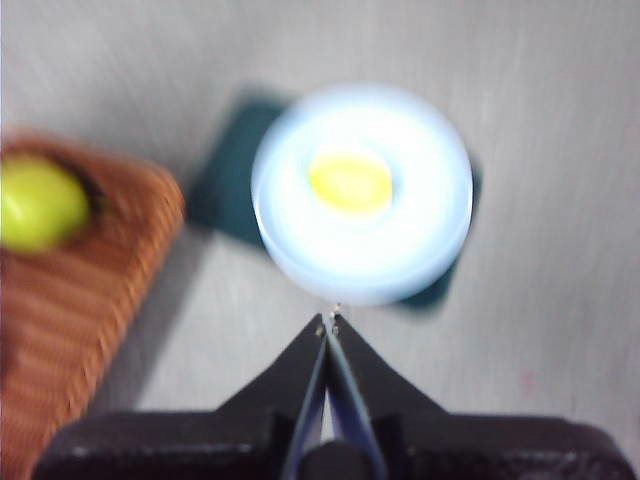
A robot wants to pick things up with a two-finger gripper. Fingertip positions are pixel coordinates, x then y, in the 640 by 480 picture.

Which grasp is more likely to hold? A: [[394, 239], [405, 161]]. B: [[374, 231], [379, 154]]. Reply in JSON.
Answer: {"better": "B", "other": "slips"}

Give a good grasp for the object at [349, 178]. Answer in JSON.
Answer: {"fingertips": [[301, 192], [396, 184]]}

